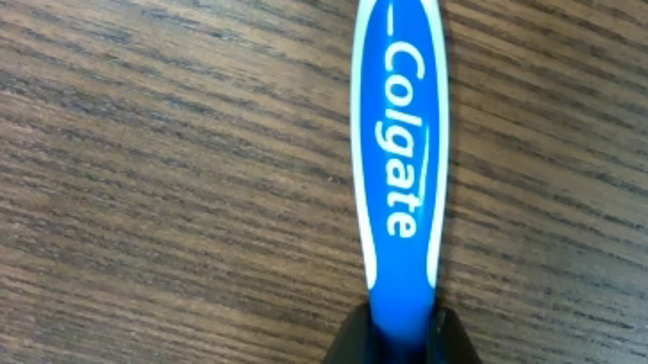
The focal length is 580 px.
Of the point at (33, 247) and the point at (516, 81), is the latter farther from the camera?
no
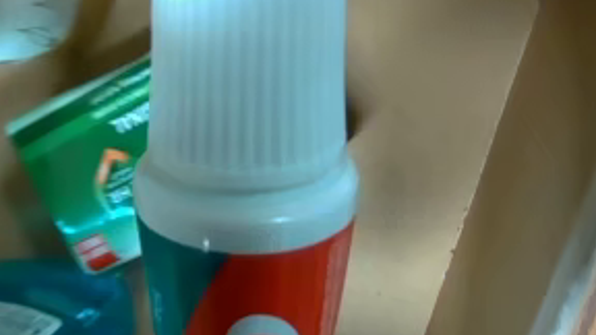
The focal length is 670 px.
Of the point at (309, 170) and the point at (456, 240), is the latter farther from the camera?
yes
